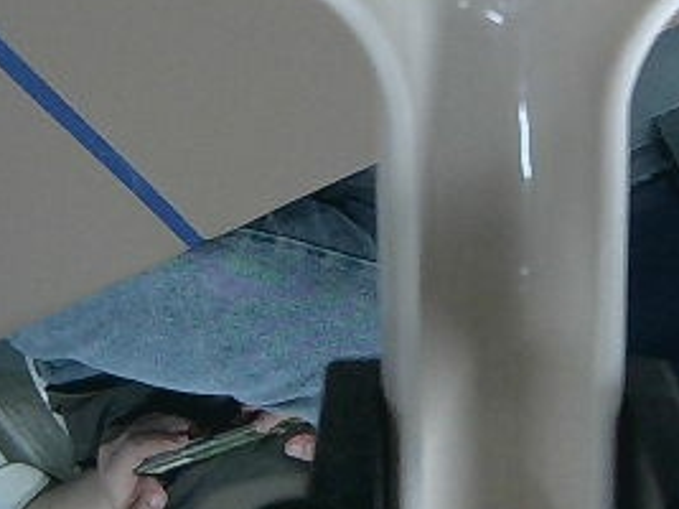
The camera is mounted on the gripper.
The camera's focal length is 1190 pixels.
Question: Between the spot at [158, 105] and the spot at [34, 393], which is at greater depth?
Answer: spot at [34, 393]

Question: Between the spot at [568, 497] and the spot at [52, 263], which is at greater depth?
Answer: spot at [52, 263]

Question: Between the spot at [387, 11] and the spot at [95, 108], which is at greater depth?
Answer: spot at [95, 108]

Question: How far back from the lens is the spot at [517, 431], in centimetres?
Answer: 14.3

Question: Give an estimate of the distance between the spot at [158, 105] and the spot at [52, 263]. [centimetres]
Answer: 12.4

